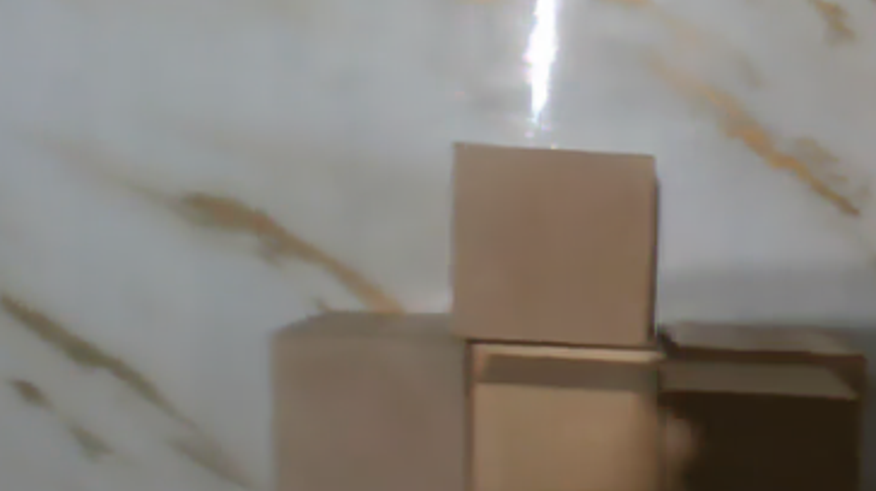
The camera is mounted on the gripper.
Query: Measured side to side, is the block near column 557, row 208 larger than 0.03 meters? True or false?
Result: True.
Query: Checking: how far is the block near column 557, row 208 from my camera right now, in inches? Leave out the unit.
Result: 12.4
